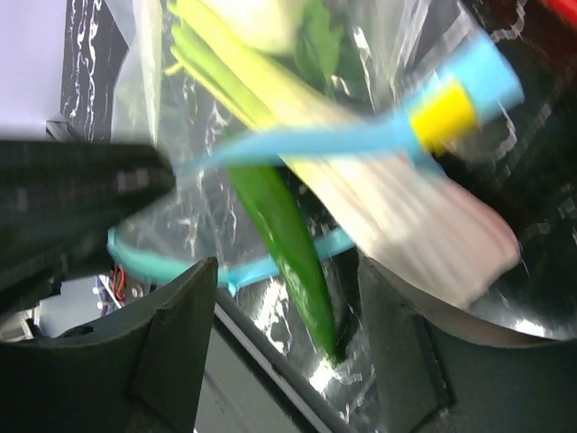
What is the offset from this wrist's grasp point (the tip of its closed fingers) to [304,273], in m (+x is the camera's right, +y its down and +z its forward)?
(0.009, 0.011, 0.050)

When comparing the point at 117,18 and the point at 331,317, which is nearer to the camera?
the point at 331,317

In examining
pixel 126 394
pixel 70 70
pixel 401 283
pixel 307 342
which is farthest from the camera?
pixel 70 70

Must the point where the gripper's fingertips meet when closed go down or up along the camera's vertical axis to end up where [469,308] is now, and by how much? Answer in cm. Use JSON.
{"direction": "down", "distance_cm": 2.5}

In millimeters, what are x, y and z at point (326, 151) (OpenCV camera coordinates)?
(10, -19, 99)

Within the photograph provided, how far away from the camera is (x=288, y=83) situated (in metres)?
0.196

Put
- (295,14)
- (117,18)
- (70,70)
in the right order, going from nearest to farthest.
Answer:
(295,14) < (117,18) < (70,70)

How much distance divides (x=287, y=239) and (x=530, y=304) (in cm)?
12.1

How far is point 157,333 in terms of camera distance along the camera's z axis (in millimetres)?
82

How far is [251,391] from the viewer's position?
29.2 centimetres

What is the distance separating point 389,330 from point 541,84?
0.124 meters

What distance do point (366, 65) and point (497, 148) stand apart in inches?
3.27

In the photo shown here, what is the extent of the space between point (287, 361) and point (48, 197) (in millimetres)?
229

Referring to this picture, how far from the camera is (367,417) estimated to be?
0.221m

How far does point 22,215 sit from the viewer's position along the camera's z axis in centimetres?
6.6

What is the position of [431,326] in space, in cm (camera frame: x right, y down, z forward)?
(3.1, 2.4, 7.8)

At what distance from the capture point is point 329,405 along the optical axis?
0.790ft

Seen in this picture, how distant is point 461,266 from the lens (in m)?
0.132

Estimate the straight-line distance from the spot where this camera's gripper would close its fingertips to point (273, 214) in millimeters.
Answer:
56

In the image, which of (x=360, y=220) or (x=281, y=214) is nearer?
(x=360, y=220)

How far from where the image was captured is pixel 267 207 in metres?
0.201

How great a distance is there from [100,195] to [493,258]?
127 mm

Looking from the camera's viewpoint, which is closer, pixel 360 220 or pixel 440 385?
pixel 440 385

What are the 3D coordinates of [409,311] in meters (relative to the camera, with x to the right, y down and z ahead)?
(0.030, 0.023, 0.089)

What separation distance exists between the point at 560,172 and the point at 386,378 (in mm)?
113

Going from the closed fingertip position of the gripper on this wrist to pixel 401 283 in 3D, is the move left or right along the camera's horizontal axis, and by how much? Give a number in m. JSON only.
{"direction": "right", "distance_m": 0.036}

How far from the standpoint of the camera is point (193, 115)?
31.0 cm
